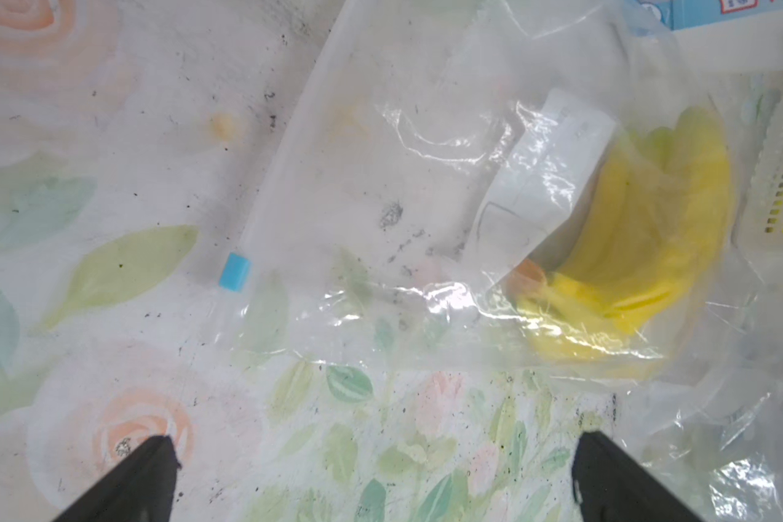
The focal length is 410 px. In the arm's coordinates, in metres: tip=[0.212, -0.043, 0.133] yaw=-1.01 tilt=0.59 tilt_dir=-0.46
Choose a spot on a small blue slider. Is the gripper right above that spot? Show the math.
Small blue slider: at (235, 273)
Where the gripper would land: (254, 296)
Gap right in the image ≈ -0.010 m
Gap up in the image ≈ 0.014 m
Image right, in the arm's axes = (cos(yaw), sin(yaw)) = (cos(-1.01), sin(-1.01)) = (0.532, -0.847)
Image up, in the arm's axes = (-sin(yaw), cos(yaw)) = (0.847, 0.532)
Move = gap right × image right + gap up × image up = -0.010 × (0.532, -0.847) + 0.014 × (0.847, 0.532) = (0.007, 0.016) m
Target = tip + move = (0.212, -0.043) + (0.007, 0.016) = (0.219, -0.027) m
Length of the move = √(0.007² + 0.016²) = 0.017 m
Lined up (within 0.02 m)? 0.017 < 0.02, so yes
